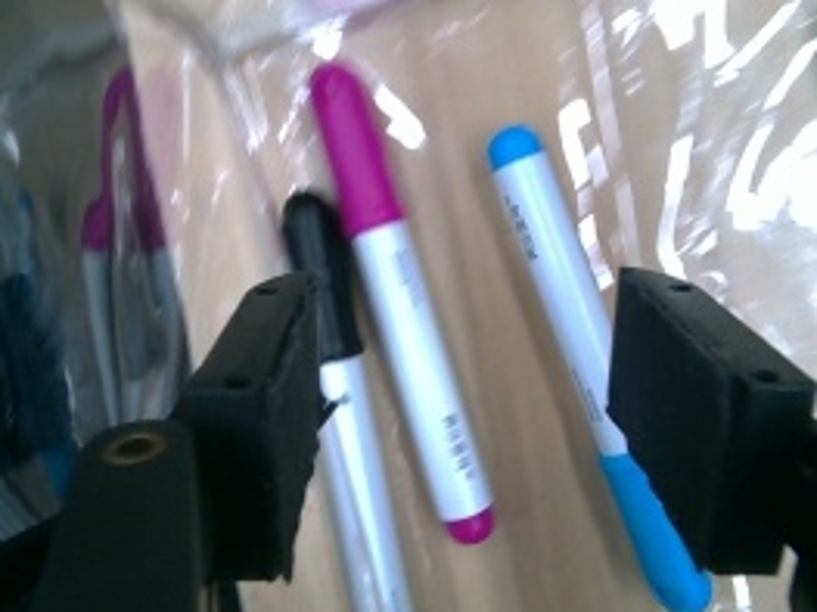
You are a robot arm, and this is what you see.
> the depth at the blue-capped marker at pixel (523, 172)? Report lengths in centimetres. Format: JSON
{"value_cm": 17.8}
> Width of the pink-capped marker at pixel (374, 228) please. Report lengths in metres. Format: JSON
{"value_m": 0.016}
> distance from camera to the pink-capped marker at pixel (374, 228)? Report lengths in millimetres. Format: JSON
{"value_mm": 180}
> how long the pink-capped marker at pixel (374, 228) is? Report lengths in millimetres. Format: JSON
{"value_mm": 135}
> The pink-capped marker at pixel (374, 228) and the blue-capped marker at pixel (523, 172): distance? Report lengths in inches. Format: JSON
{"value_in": 1.7}
